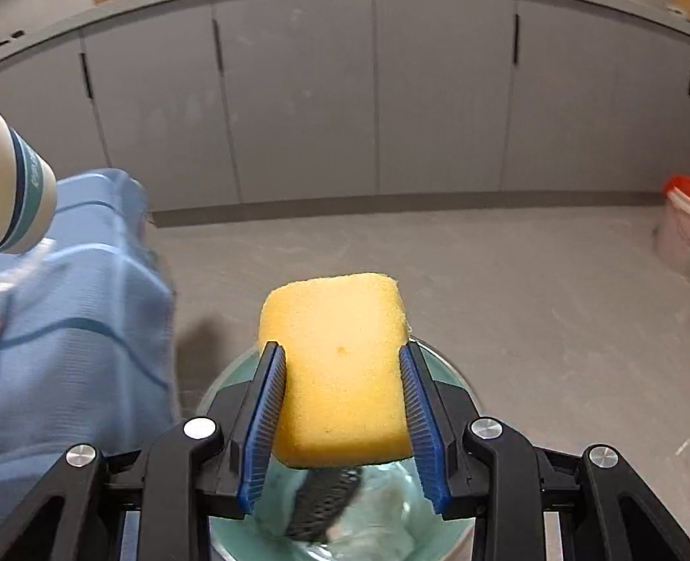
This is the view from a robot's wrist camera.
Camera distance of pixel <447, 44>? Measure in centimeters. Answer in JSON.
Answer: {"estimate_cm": 94.4}
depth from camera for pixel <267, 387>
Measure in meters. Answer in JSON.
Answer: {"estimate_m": 0.098}
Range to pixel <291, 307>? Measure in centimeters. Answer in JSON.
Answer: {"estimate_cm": 14.7}
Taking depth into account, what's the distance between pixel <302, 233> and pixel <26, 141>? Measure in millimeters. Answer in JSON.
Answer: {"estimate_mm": 1055}
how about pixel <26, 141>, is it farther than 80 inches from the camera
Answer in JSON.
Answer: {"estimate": false}
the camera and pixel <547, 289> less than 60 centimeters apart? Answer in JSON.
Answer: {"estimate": false}
